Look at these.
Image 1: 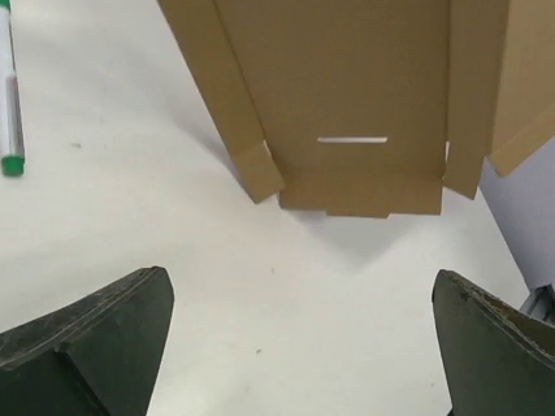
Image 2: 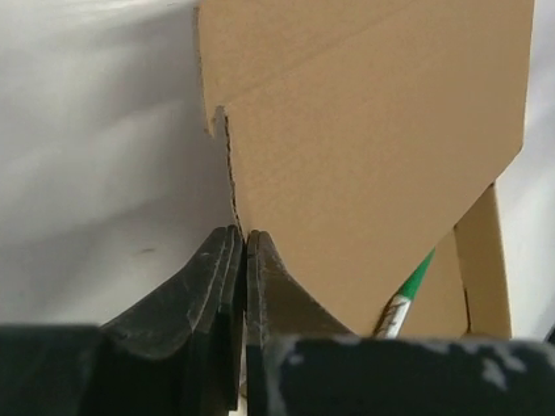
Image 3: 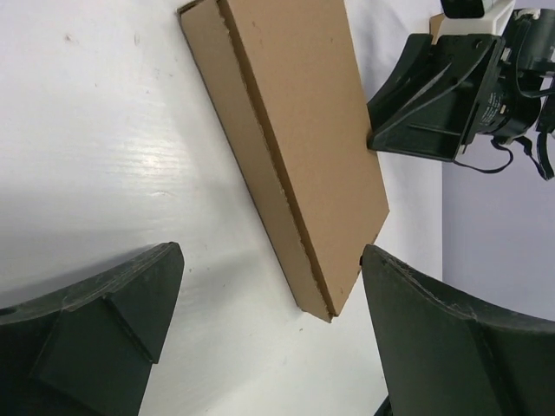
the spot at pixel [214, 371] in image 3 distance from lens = 18 cm.
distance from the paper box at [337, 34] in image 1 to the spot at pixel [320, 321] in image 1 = 21 cm.
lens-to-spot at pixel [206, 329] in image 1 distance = 31 cm.
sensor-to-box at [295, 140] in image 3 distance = 18 cm.
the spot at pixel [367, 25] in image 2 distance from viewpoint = 17 cm.
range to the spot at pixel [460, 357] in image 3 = 7 cm.
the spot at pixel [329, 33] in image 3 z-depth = 22 cm.
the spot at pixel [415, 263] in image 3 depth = 52 cm.
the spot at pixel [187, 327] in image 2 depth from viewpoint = 8 cm.
